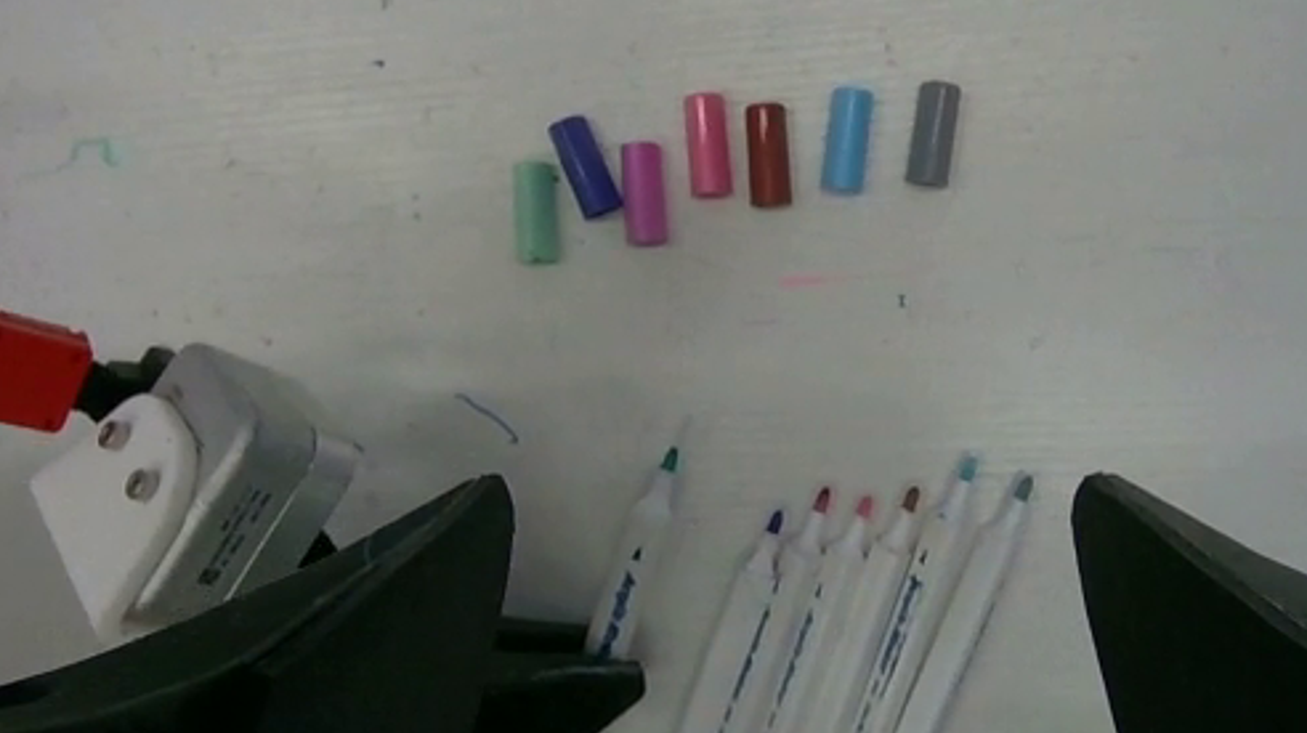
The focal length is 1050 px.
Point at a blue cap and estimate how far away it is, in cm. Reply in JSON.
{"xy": [575, 139], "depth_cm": 31.5}
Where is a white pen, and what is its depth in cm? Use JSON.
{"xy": [1000, 537], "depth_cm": 32.0}
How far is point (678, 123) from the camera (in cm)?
32.1
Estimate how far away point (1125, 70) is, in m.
0.32
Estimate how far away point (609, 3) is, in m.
0.32
